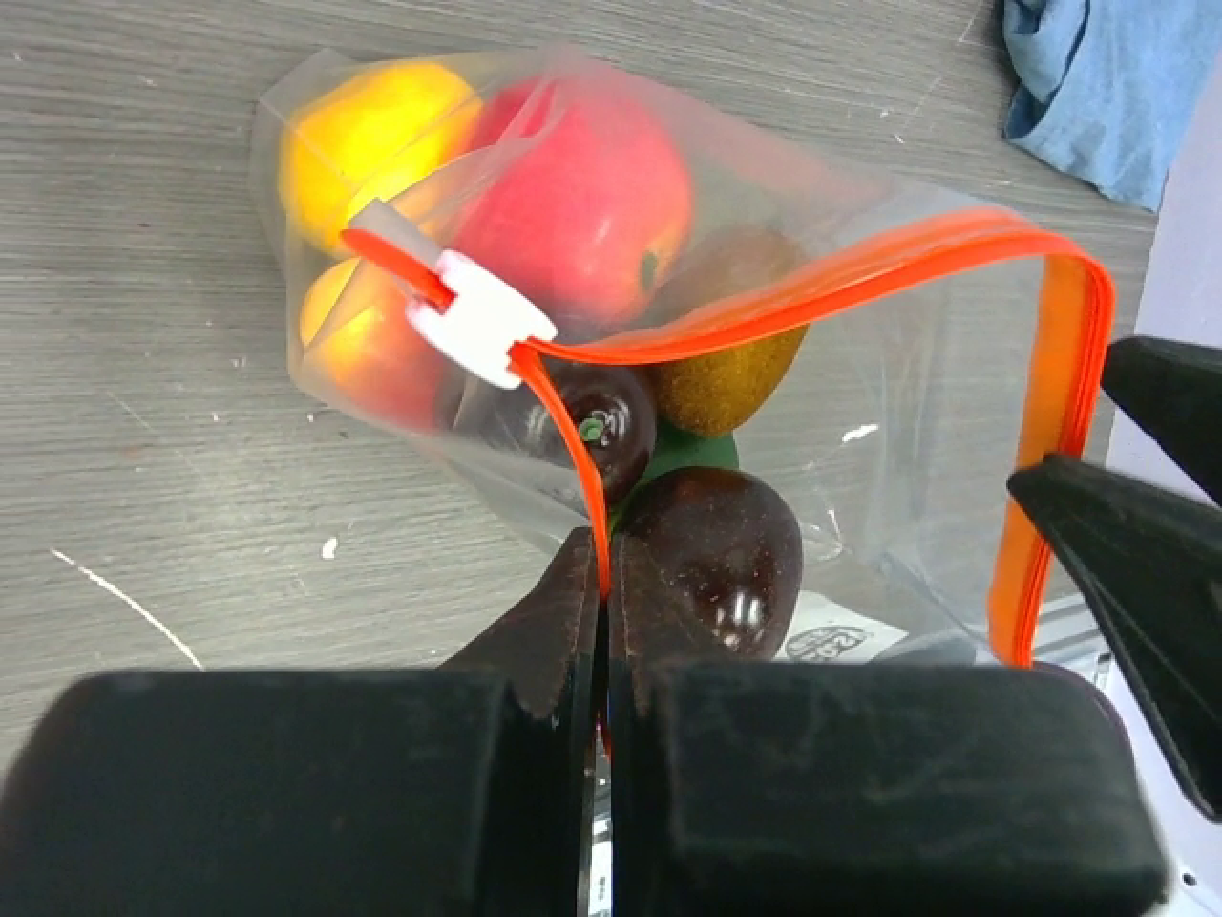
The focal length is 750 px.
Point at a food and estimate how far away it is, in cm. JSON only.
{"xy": [718, 533], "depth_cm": 20.7}
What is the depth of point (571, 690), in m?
0.07
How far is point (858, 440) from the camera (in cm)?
46.0
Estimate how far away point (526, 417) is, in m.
0.20
